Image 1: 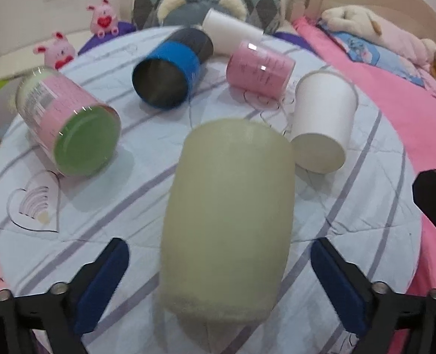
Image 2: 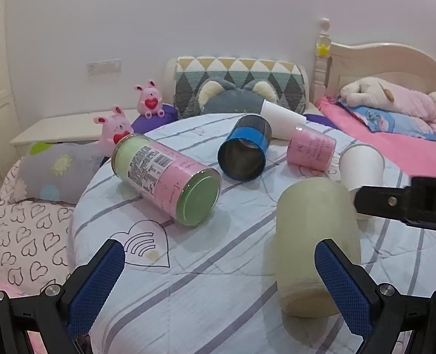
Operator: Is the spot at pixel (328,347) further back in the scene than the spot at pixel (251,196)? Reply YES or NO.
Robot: NO.
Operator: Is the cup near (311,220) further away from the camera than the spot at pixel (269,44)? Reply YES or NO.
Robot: NO.
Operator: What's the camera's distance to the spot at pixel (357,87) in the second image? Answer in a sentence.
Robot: The picture puts the spot at pixel (357,87) in the second image at a depth of 1074 mm.
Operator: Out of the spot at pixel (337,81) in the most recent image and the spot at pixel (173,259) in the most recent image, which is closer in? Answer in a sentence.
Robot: Of the spot at pixel (337,81) in the most recent image and the spot at pixel (173,259) in the most recent image, the shallower in depth is the spot at pixel (173,259) in the most recent image.
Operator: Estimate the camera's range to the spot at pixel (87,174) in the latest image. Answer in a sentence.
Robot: Looking through the camera, the spot at pixel (87,174) in the latest image is about 854 mm away.
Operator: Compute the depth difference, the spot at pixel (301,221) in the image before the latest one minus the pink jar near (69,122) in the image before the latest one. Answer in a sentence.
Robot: Taking the pink jar near (69,122) in the image before the latest one as the reference, the spot at pixel (301,221) in the image before the latest one is farther away by 42 mm.
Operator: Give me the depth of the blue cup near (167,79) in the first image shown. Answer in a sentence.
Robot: The distance from the camera to the blue cup near (167,79) in the first image shown is 214 mm.
